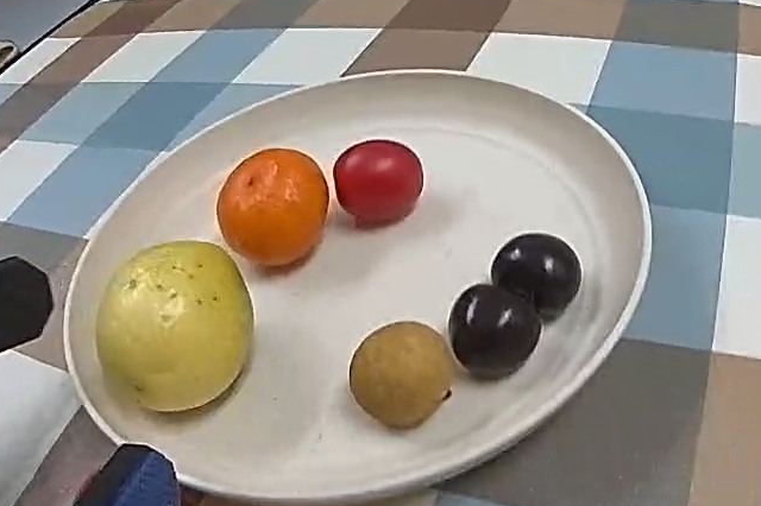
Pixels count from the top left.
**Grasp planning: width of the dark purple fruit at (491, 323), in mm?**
approx. 27 mm

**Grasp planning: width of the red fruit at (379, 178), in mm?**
approx. 34 mm

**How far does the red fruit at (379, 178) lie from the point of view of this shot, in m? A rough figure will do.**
approx. 0.27 m

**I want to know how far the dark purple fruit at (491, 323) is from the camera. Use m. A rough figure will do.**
approx. 0.22 m

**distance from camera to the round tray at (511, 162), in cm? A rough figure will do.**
approx. 30 cm

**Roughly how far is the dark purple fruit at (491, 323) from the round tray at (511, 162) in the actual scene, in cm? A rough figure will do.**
approx. 10 cm

